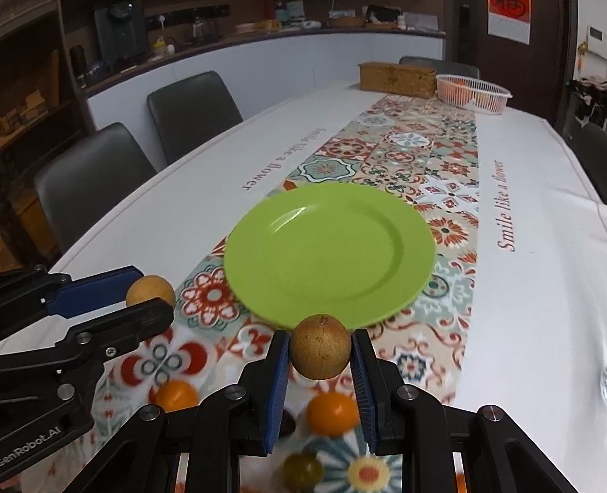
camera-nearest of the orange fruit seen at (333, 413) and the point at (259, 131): orange fruit seen at (333, 413)
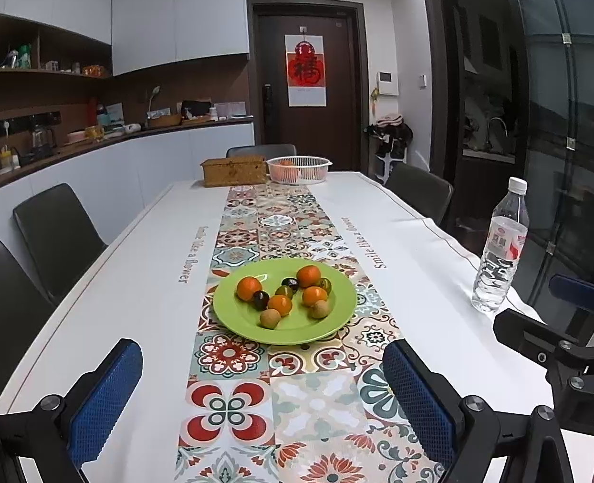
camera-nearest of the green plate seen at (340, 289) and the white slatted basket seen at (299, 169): green plate
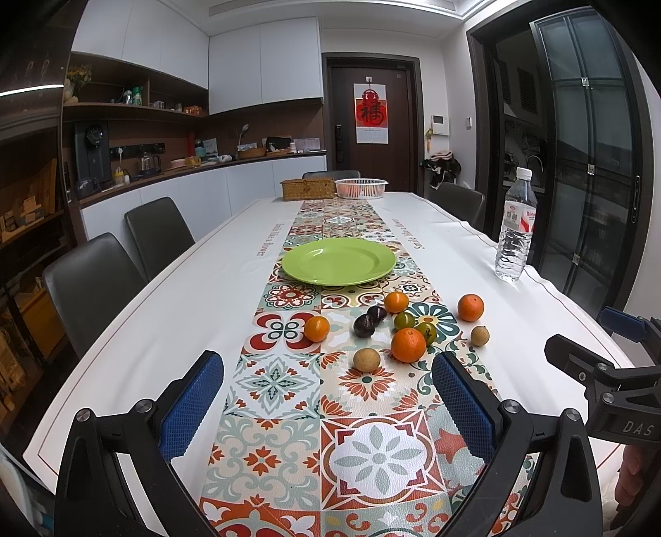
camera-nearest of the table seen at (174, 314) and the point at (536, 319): point at (536, 319)
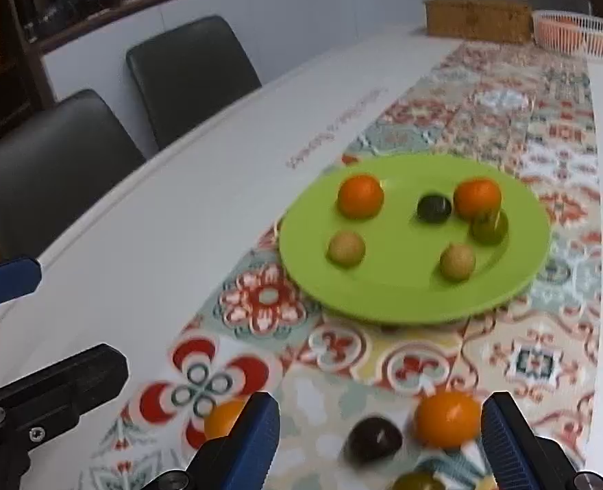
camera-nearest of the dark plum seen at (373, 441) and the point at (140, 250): dark plum seen at (373, 441)
